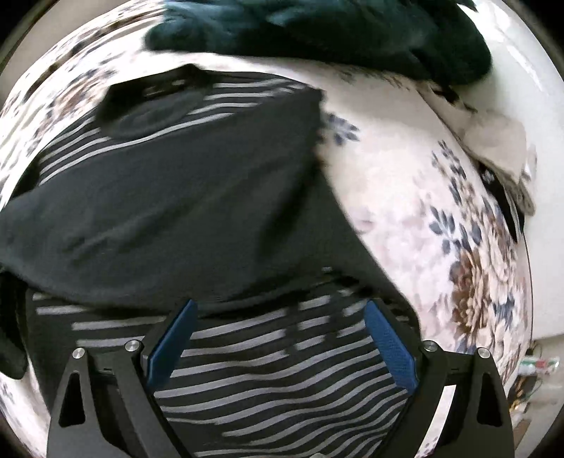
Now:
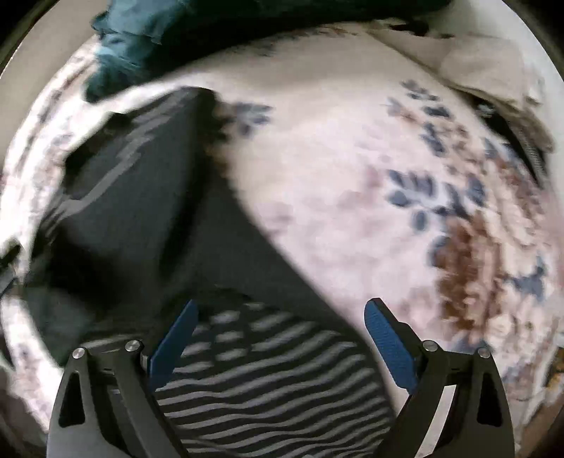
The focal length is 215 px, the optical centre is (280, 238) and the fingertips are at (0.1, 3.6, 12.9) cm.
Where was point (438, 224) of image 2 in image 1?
[455, 252]
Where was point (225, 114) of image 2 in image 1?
[322, 119]
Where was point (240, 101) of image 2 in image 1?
[333, 113]
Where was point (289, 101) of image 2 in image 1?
[370, 128]
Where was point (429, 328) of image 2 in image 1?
[446, 327]
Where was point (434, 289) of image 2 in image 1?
[450, 297]
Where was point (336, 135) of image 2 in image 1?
[401, 168]
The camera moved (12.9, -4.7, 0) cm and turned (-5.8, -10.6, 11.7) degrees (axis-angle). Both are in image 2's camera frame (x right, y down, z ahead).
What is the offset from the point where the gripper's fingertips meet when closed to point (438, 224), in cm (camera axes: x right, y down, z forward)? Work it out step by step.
In image 1: (455, 252)
Lens distortion: too large to triangulate
Estimated depth ≈ 19.6 cm
Right of the camera ≈ 18.0 cm
Down from the camera ≈ -1.5 cm
From the fingertips = (right, down, depth) − fingertips = (18.0, -1.5, 19.6) − (0.1, 3.6, 12.9) = (17.9, -5.1, 6.7) cm
Between the fingers? no
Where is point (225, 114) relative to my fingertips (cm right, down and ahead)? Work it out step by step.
In image 1: (322, 119)
Lens distortion: too large to triangulate
Estimated depth ≈ 22.8 cm
Right of the camera ≈ -6.7 cm
Down from the camera ≈ -15.3 cm
From the fingertips = (right, down, depth) − fingertips = (-6.7, -15.3, 22.8) − (0.1, 3.6, 12.9) = (-6.8, -18.9, 9.9) cm
Between the fingers? no
